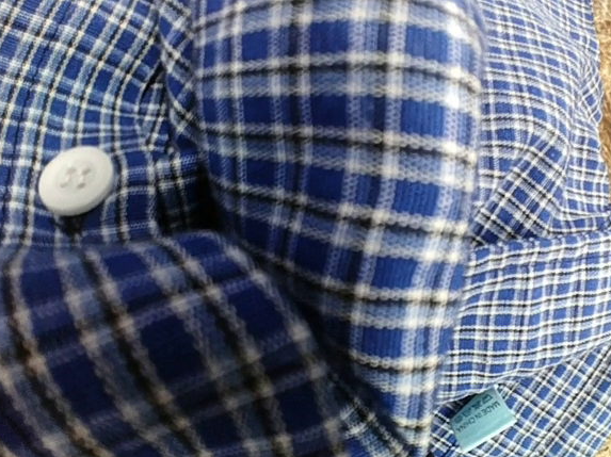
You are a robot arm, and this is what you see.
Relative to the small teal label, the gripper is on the left.
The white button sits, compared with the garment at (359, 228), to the left in the photo.
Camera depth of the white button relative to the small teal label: closer.
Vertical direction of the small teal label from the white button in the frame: down
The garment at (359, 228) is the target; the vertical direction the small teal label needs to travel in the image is up.
